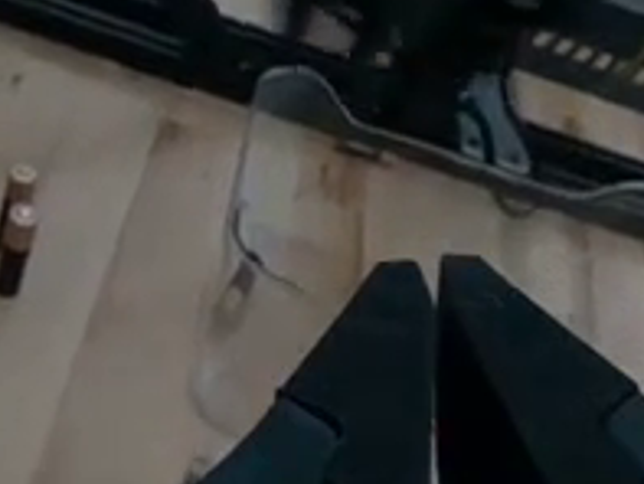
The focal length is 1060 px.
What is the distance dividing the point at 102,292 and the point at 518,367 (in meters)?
0.472

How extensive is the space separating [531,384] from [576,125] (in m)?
0.783

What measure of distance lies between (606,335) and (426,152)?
6.41 inches

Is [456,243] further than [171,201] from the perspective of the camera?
Yes

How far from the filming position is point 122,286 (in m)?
0.545

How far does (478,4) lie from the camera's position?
1.372 ft

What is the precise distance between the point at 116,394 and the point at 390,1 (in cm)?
22.4

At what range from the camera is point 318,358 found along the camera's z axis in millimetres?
84

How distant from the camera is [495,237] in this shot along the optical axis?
0.692 metres

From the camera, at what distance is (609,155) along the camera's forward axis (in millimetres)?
798

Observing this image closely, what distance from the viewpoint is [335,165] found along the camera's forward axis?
2.256 ft

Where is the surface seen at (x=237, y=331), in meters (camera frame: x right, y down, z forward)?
(-0.044, 0.045, 0.551)

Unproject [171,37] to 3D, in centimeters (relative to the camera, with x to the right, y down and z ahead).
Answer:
(-10.1, -13.7, 70.1)

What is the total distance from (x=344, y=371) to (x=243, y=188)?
559mm

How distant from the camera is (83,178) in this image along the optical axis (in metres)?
0.595

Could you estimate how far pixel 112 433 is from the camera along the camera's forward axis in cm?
48.0

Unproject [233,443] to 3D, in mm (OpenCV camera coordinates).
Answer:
(-41, 91, 501)

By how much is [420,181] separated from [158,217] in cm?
19.6

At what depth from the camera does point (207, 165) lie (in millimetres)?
641
